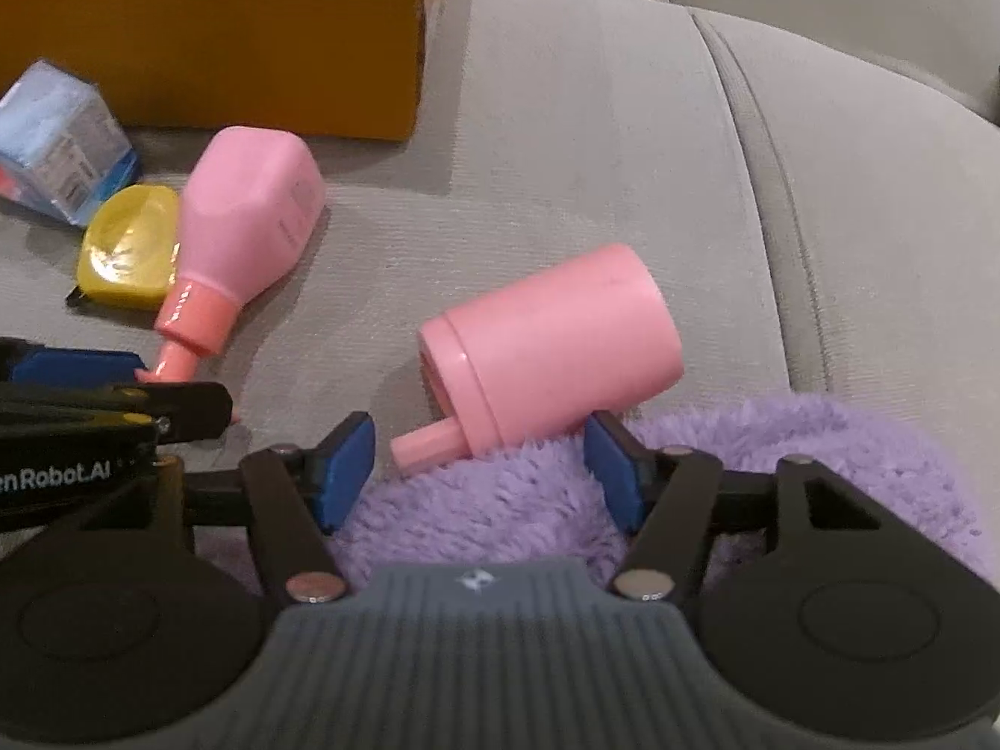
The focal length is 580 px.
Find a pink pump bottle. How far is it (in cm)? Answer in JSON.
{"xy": [518, 363], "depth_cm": 16.0}
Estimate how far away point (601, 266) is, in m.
0.17
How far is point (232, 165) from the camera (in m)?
0.19
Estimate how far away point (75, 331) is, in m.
0.20
